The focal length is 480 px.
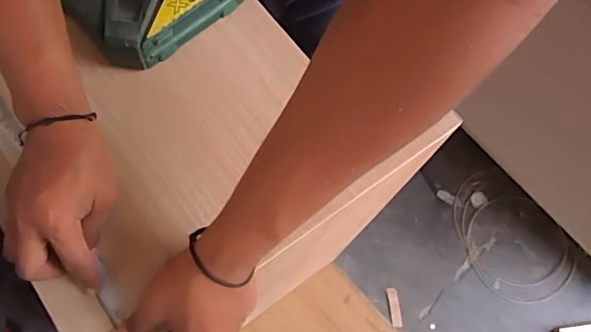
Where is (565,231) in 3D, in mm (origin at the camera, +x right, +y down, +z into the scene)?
(678, 170, 1289)

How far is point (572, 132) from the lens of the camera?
149.2 cm

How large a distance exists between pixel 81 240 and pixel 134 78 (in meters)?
0.181

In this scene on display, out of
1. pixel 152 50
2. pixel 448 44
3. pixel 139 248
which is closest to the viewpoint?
pixel 448 44

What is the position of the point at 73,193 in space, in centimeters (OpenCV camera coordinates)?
(-16.2, 2.0, 33.6)

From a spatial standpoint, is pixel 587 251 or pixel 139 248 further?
pixel 587 251

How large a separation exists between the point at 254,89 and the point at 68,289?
244 mm

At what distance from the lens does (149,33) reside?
0.429 meters

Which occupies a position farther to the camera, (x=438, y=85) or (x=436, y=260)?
(x=436, y=260)

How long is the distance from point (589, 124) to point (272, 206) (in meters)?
1.461

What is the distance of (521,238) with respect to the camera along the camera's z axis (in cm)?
124.2

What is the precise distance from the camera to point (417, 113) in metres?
0.254

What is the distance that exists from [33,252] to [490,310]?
1.112m

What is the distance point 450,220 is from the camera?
1.249 m

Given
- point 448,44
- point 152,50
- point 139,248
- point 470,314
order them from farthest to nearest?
point 470,314
point 152,50
point 139,248
point 448,44

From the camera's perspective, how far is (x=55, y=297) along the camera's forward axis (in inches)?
14.85

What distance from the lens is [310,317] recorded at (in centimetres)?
108.9

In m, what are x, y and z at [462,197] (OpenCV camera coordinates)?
(0.422, 0.082, 1.281)

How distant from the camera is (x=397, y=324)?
114.9cm

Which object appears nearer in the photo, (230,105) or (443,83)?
(443,83)

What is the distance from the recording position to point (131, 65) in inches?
17.67

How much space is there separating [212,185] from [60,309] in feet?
0.531

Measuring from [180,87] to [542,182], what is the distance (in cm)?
129.2
